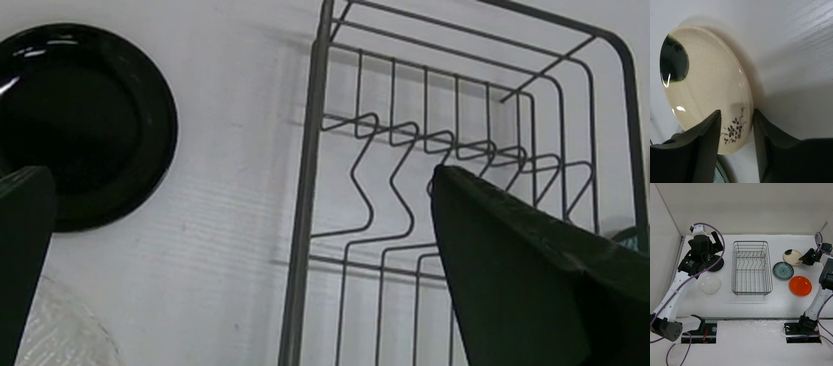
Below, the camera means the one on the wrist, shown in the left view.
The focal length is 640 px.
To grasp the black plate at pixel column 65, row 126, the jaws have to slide left.
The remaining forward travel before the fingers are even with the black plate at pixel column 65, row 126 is 19.2 cm.
